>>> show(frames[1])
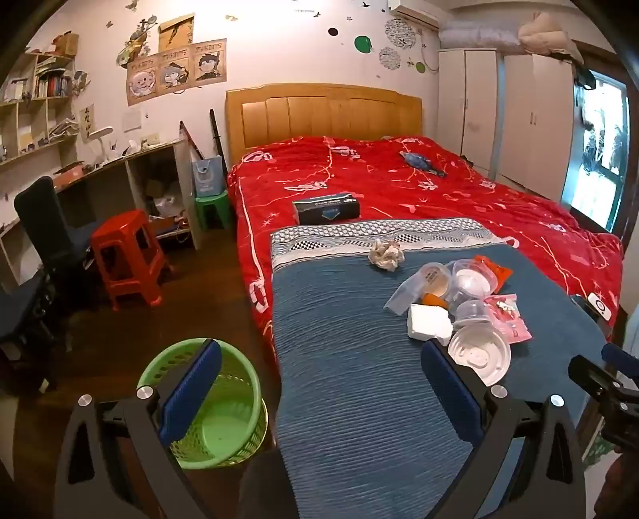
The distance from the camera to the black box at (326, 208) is 64.2 cm.
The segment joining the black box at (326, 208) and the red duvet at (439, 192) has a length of 63.6 cm.
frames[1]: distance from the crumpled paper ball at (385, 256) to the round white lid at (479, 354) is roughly 24.8 cm
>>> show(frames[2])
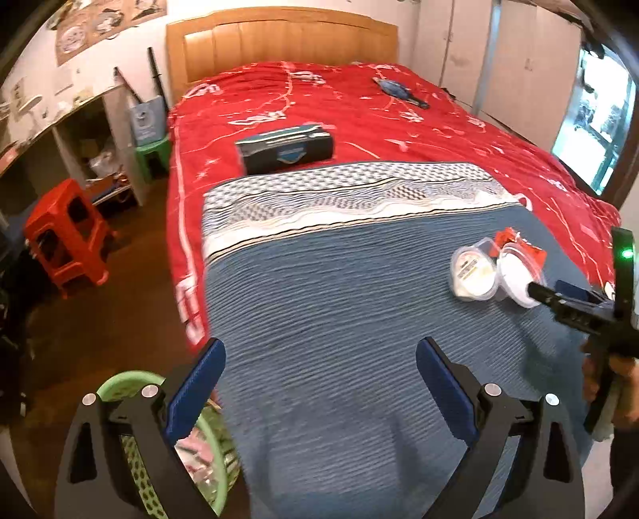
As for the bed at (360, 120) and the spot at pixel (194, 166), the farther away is the bed at (360, 120).
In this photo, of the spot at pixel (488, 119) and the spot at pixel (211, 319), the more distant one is the spot at pixel (488, 119).
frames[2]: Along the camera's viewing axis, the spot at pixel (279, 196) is 35.4 cm out.
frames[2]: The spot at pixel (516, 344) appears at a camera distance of 21.1 cm.
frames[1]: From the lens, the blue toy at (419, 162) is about 134.2 cm away.
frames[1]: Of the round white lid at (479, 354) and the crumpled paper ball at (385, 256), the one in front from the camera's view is the round white lid.
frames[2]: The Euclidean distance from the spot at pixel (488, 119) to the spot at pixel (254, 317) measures 220.9 cm.
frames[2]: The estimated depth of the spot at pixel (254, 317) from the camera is 23.2 cm.
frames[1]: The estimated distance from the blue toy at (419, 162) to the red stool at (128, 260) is 174.9 cm.
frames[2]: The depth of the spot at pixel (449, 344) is 21.3 cm.
